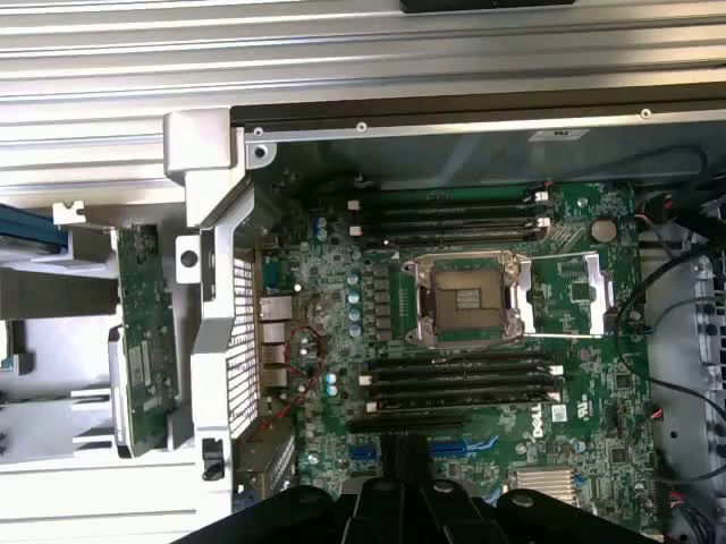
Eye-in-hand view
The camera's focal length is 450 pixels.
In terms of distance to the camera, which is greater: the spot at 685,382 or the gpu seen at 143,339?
the spot at 685,382
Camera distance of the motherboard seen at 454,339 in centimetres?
35.6 cm
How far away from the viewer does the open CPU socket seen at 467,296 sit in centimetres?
35.8 cm
